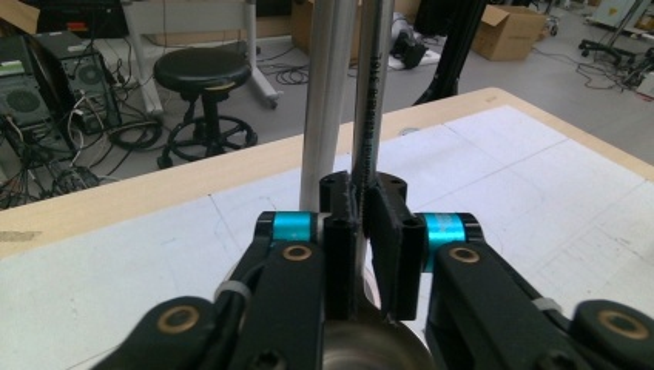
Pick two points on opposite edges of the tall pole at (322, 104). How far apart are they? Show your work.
Actual size ≈ 1.6 cm
Edge pixels: (308, 103), (341, 107)
Apparent size = √((341 - 308)² + (107 - 103)²) = 33 px
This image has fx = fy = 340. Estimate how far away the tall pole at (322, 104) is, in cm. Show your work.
Distance = focal length · actual size / apparent size = 340 · 1.6 / 33 = 16.5 cm
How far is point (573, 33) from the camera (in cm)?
402.9
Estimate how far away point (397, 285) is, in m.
0.081
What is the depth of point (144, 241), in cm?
32.6
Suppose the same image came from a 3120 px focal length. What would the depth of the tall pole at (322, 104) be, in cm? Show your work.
Distance = focal length · actual size / apparent size = 3120 · 1.6 / 33 = 151.3 cm
